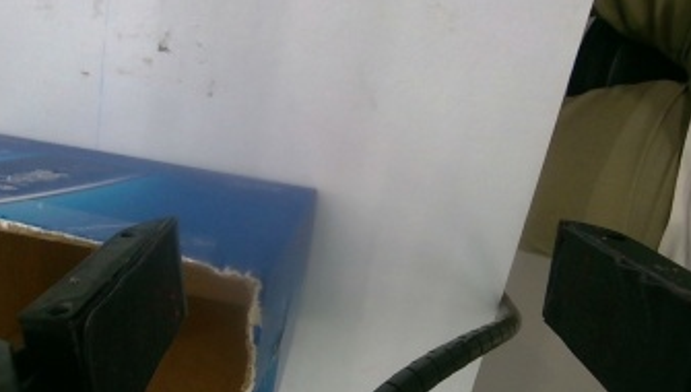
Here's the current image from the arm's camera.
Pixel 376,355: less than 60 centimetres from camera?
Yes.
